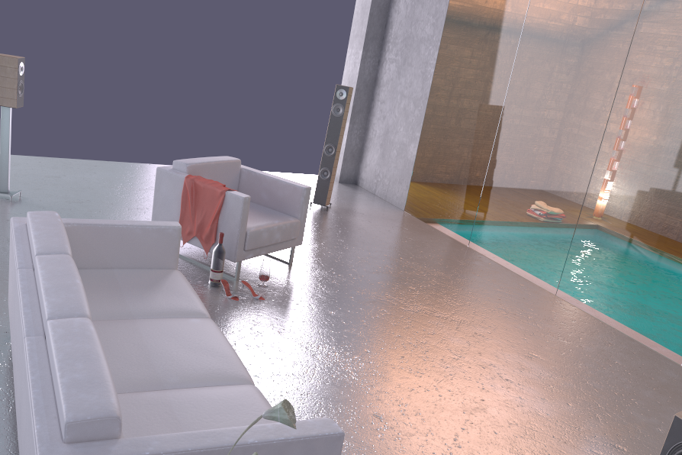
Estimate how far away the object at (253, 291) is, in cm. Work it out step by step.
Opposite edges: (241, 280), (262, 300)
True span ≈ 22.5 cm
Span in pixels = √((262 − 241)² + (300 − 280)²) = 29 px
Focal length ≈ 680 px
Depth = focal length × true span / span in pixels = 680 × 22.5 / 29 = 527.6 cm
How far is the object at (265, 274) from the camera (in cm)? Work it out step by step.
Opposite edges: (263, 259), (263, 286)
True span ≈ 21.3 cm
Span in pixels = 286 − 259 = 27 px
Depth = focal length × true span / span in pixels = 680 × 21.3 / 27 = 536.4 cm
